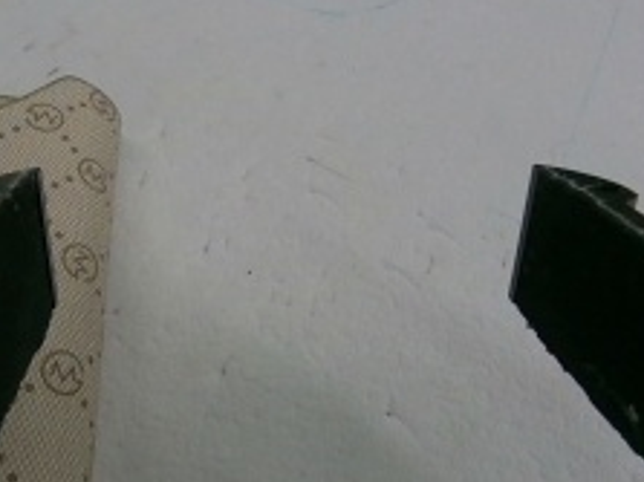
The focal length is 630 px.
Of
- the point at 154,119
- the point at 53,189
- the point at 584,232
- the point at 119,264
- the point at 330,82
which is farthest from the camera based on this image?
the point at 330,82

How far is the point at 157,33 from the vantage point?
0.658ft

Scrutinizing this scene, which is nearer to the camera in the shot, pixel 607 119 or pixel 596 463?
pixel 596 463

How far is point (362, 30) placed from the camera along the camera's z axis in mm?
219

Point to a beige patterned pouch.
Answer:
(56, 197)

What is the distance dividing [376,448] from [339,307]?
0.034 m

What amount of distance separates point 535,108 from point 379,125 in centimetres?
5.3

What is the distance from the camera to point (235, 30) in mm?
207

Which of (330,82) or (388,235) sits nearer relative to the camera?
(388,235)

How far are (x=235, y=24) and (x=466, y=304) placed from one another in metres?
0.120

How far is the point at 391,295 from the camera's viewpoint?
15.8 cm

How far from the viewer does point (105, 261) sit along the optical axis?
0.430ft

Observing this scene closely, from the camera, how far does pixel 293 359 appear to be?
0.144m

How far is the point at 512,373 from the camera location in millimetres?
153

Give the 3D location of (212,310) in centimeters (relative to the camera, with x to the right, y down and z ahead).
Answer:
(-2.6, 1.6, 14.7)

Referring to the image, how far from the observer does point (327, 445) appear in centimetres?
13.4

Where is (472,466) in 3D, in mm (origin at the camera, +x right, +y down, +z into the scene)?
(31, 47, 138)

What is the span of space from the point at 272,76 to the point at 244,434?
113 mm
